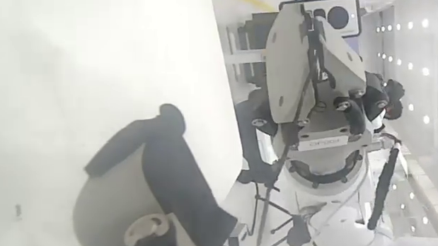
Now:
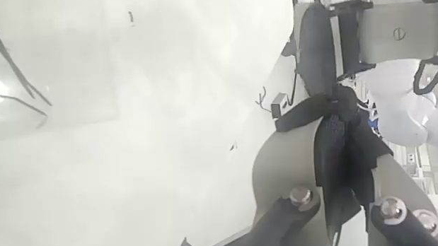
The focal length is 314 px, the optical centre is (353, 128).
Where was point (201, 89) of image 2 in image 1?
out of view
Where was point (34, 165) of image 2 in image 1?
out of view
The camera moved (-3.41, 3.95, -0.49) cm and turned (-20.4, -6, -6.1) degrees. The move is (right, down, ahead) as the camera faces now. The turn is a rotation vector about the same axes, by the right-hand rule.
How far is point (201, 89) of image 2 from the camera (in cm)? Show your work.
Same point in image 1: out of view, so can't triangulate
Estimated depth ≈ 37.1 cm
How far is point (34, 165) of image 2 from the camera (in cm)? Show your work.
Same point in image 1: out of view, so can't triangulate
Estimated depth ≈ 19.1 cm
